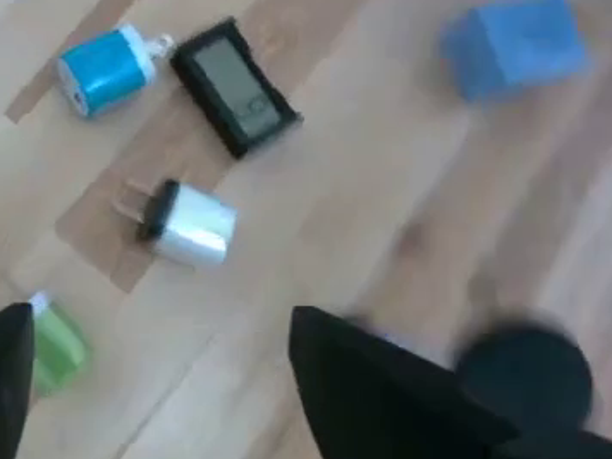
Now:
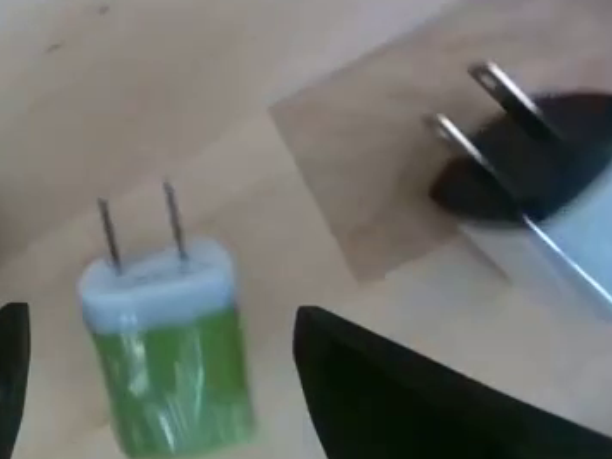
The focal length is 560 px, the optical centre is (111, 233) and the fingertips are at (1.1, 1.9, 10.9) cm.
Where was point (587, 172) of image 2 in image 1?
[169, 206]
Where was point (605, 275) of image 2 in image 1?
[198, 242]
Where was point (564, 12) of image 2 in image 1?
[160, 149]
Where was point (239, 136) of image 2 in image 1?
[40, 243]
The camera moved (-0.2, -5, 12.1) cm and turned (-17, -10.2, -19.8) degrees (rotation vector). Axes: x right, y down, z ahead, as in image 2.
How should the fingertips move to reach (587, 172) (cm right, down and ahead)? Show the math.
Match in image 1: (169, 206)
Lens distortion: small
With the camera's turn undone = (169, 206) rotated by (17, 10.2, 19.8) degrees = (314, 73)
Shift in x = 314 - 587 = -273 px
Pixels from centre = 314 - 111 = 203 px
Depth = (focal length · move right - pixels from centre · move ahead) / shift = (560 · (-0.2) - 203 · 12.1) / (-273) = (-112 - 2456.3) / (-273) = -2568.3 / (-273) = 9.4 cm
Right of the camera = (x - centre x) · depth / focal length = (587 - 111) · 9.4 / 560 = 8.0 cm
Down from the camera = (y - centre y) · depth / focal length = (172 - 233) · 9.4 / 560 = -1.0 cm
From the fingertips = (right, down, depth) - fingertips = (8.0, -1.0, 9.4) - (1.1, 1.9, 10.9) = (6.9, -2.9, -1.5) cm
Between the fingers? no
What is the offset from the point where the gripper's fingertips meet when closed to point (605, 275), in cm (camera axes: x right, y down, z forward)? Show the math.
Match in image 1: (198, 242)
Lens distortion: small
With the camera's turn undone = (198, 242) rotated by (17, 10.2, 19.8) degrees = (328, 121)
Shift in x = 328 - 605 = -277 px
Pixels from centre = 328 - 111 = 217 px
Depth = (focal length · move right - pixels from centre · move ahead) / shift = (560 · (-0.2) - 217 · 12.1) / (-277) = (-112 - 2625.7) / (-277) = -2737.7 / (-277) = 9.9 cm
Right of the camera ≈ 8.9 cm
Down from the camera ≈ 0.8 cm
From the fingertips = (right, down, depth) - fingertips = (8.9, 0.8, 9.9) - (1.1, 1.9, 10.9) = (7.8, -1.1, -1.0) cm
Between the fingers? no
